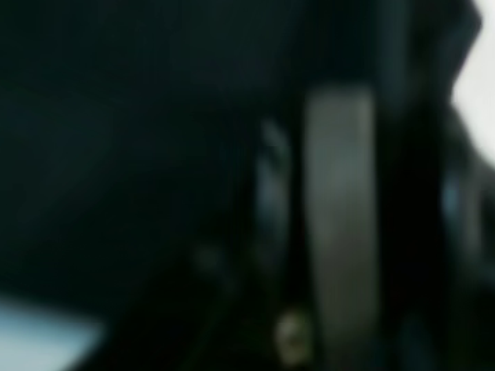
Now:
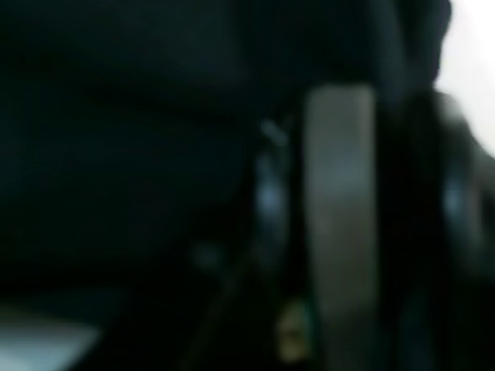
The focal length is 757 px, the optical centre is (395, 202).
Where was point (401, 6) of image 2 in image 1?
moved
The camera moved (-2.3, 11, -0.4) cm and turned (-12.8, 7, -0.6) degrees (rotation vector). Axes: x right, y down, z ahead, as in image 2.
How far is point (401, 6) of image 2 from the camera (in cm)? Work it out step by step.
Same point in image 1: it moved, so can't triangulate
Depth by eye ≈ 13.5 cm
